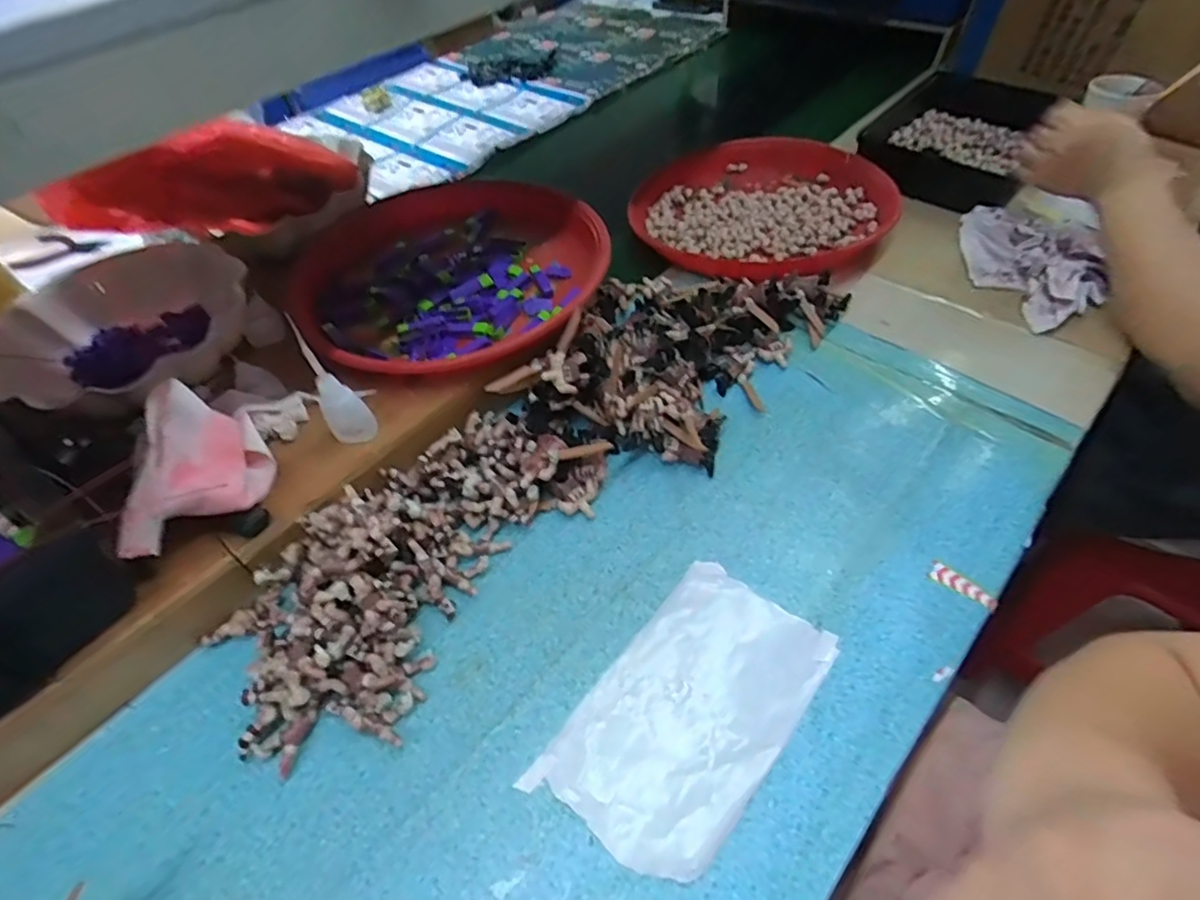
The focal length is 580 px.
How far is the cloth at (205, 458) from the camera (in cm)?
42.1
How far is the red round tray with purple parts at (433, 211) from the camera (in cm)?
59.9
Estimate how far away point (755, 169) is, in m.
0.713
